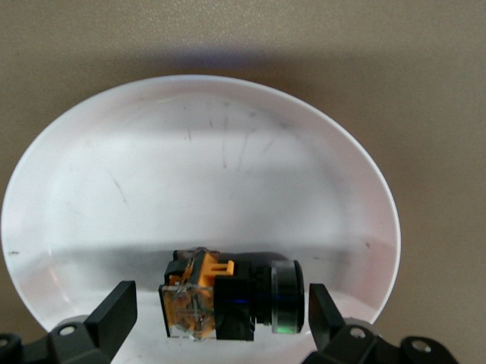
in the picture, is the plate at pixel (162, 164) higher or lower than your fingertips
higher
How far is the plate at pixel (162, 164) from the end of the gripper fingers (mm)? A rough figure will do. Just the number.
79
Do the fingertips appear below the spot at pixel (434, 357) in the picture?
no
